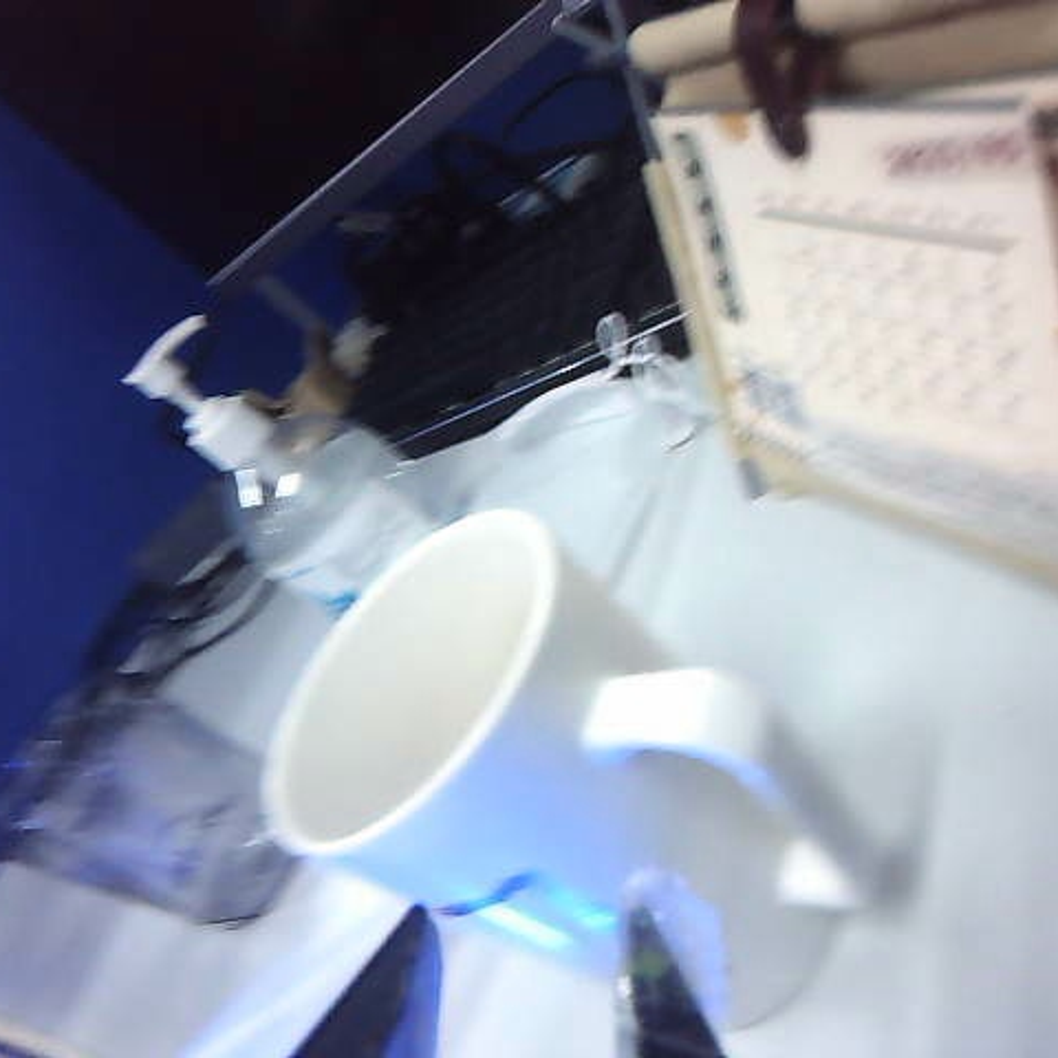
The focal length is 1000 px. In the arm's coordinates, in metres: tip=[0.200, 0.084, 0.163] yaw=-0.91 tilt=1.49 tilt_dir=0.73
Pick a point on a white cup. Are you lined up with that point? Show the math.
White cup: at (501, 730)
Going straight down, the gripper lands: below the picture
Error right in the picture ≈ -0.042 m
Error up in the picture ≈ 0.066 m
Picture right, in the arm's axes = (cos(yaw), sin(yaw)) = (cos(-0.91), sin(-0.91)) = (0.614, -0.790)
Picture up, in the arm's axes = (-sin(yaw), cos(yaw)) = (0.790, 0.614)
Move = error right · picture right + error up · picture up = -0.042 · (0.614, -0.790) + 0.066 · (0.790, 0.614) = (0.026, 0.074) m
Goal = tip + move = (0.200, 0.084) + (0.026, 0.074) = (0.226, 0.158) m
Length of the move = √(0.026² + 0.074²) = 0.078 m
Lined up (within 0.02 m)? 0.078 ≥ 0.02, so no
